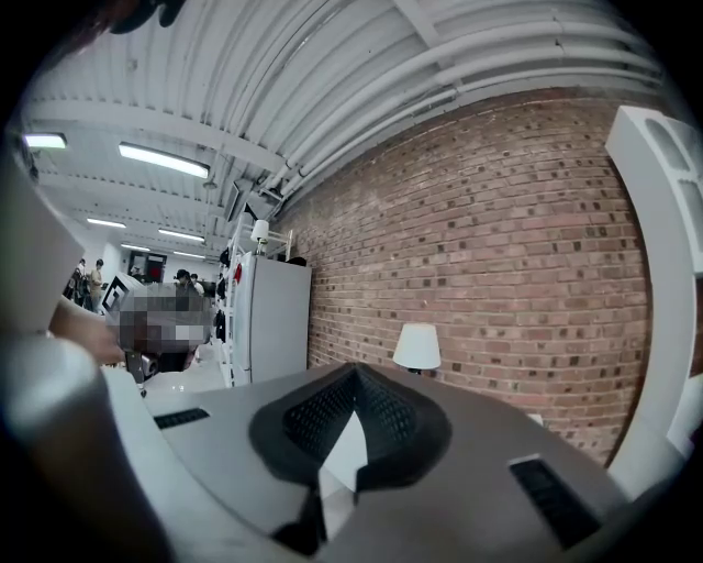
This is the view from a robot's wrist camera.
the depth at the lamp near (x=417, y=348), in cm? 64.1 cm
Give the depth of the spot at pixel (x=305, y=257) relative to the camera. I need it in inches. 68.0 in
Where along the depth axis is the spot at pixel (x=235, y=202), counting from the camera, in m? 2.212 m
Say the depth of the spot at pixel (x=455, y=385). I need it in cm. 65.7 cm
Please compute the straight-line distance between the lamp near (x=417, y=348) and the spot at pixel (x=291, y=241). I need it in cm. 194.3 cm
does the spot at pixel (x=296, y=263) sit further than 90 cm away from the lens yes
